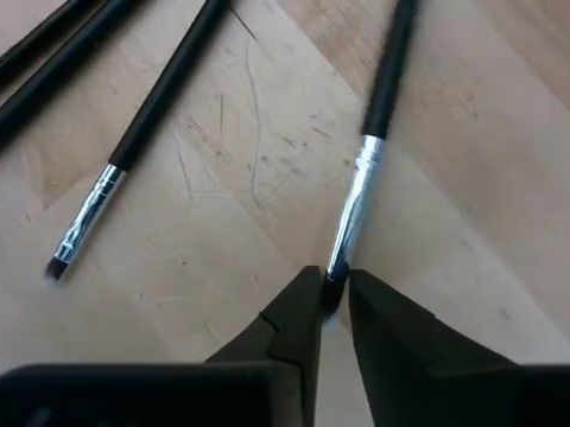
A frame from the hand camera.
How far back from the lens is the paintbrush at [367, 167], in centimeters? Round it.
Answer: Maybe 11 cm.
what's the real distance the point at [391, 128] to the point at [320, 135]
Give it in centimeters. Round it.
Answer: I get 2 cm.
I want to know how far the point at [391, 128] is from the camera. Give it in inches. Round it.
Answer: It's 4 in away.
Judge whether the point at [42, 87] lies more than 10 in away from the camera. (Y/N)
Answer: N
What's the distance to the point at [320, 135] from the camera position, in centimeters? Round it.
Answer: 11 cm.
